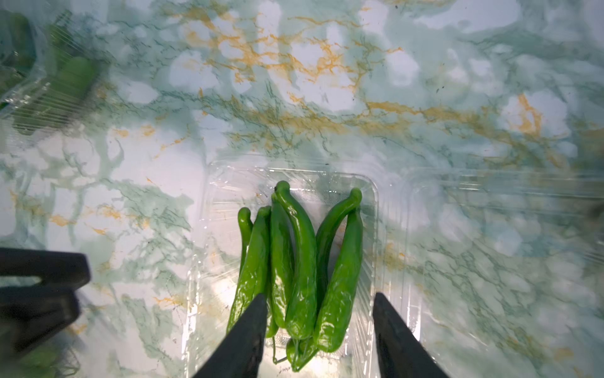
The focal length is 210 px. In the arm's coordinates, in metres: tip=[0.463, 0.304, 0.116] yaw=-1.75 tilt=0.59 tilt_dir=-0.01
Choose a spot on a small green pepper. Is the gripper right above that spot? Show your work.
Small green pepper: pixel (344, 206)
Spot straight below the gripper: (324, 263)
Gap right in the image ≈ 0.018 m
Gap up in the image ≈ 0.043 m
Image right, in the arm's axes = (cos(yaw), sin(yaw)) = (cos(-1.75), sin(-1.75)) = (-0.178, -0.984)
Image up, in the arm's axes = (-sin(yaw), cos(yaw)) = (0.984, -0.178)
Move = gap right × image right + gap up × image up = 0.018 × (-0.178, -0.984) + 0.043 × (0.984, -0.178) = (0.039, -0.025) m
Goal = tip + move = (0.463, 0.304) + (0.039, -0.025) = (0.502, 0.279) m
Length of the move = √(0.039² + (-0.025)²) = 0.046 m
Lined up (within 0.02 m)? 0.046 ≥ 0.02, so no
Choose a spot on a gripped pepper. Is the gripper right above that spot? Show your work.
Gripped pepper: pixel (252, 277)
Spot straight below the gripper: (324, 263)
Gap right in the image ≈ -0.053 m
Gap up in the image ≈ -0.007 m
Image right, in the arm's axes = (cos(yaw), sin(yaw)) = (cos(-1.75), sin(-1.75)) = (-0.178, -0.984)
Image up, in the arm's axes = (-sin(yaw), cos(yaw)) = (0.984, -0.178)
Move = gap right × image right + gap up × image up = -0.053 × (-0.178, -0.984) + (-0.007) × (0.984, -0.178) = (0.003, 0.053) m
Goal = tip + move = (0.463, 0.304) + (0.003, 0.053) = (0.466, 0.357) m
Length of the move = √(0.003² + 0.053²) = 0.053 m
Lined up (within 0.02 m)? 0.053 ≥ 0.02, so no
